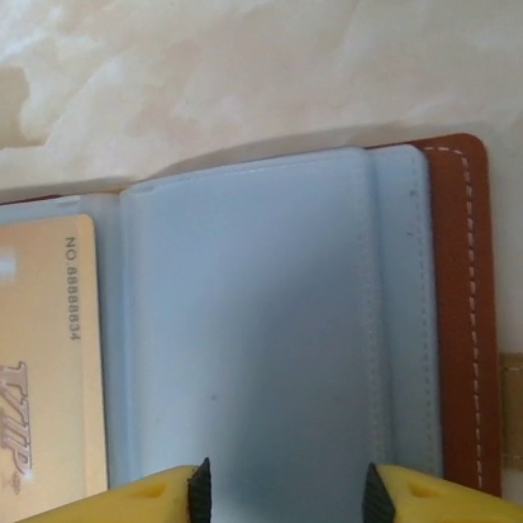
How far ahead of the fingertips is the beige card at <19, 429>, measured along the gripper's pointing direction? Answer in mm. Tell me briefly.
29 mm.

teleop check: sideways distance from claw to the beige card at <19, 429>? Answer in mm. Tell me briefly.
67 mm left, more or less.

